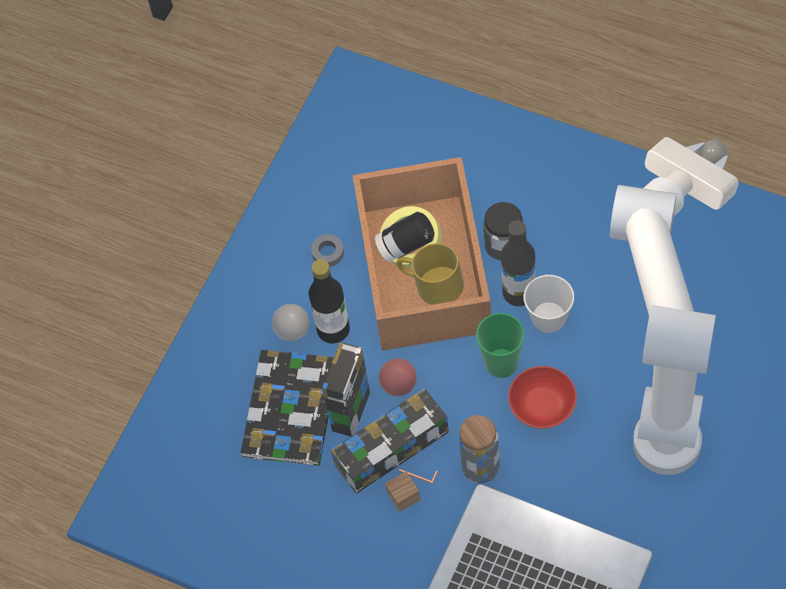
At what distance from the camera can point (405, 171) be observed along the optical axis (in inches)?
142.20

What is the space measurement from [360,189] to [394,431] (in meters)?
0.461

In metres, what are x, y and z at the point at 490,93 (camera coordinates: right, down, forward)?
(0.225, -0.463, 4.598)

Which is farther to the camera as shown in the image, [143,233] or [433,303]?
[143,233]

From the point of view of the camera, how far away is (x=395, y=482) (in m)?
3.411

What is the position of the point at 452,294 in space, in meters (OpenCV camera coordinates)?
(0.106, 0.001, 3.554)

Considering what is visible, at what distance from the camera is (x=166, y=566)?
3.414 m

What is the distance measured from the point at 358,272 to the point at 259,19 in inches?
50.04

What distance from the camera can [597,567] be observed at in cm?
334.7

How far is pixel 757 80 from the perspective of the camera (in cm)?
456.3

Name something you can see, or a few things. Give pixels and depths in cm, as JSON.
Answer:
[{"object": "jar", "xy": [404, 236], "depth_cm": 356.3}]

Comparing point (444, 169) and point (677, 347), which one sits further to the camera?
point (444, 169)

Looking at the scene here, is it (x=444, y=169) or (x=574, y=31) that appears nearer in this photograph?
(x=444, y=169)

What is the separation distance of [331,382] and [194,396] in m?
0.325

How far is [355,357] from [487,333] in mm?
264

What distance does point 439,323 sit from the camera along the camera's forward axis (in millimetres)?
3520

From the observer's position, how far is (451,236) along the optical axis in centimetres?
367.6

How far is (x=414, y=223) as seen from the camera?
355.6 centimetres
